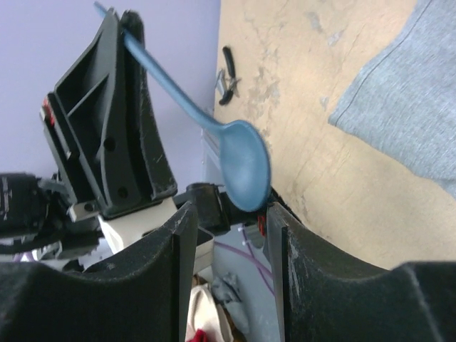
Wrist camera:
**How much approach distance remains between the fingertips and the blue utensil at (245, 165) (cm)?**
about 1.3 cm

